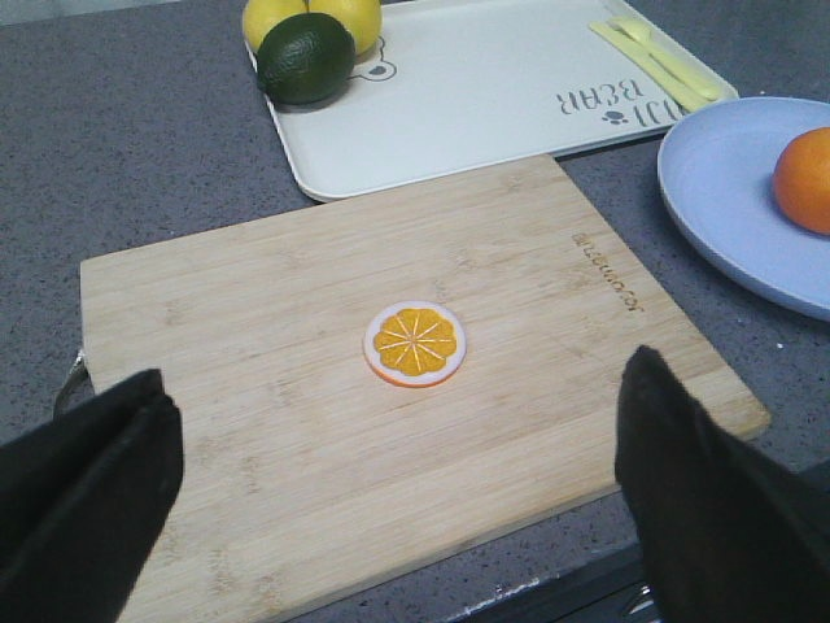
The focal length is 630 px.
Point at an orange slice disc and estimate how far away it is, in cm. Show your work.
Position in the image: (413, 343)
Opposite edges: (363, 343), (464, 343)
Size in pixels = 464 - 363 = 101 px
Actual size ≈ 5.6 cm
Depth = focal length * actual size / size in pixels = 630 * 5.6 / 101 = 34.9 cm
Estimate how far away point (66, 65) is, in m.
0.573
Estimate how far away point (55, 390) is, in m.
0.350
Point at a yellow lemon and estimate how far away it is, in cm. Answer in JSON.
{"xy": [257, 22], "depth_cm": 53.6}
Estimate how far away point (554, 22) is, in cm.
63.4
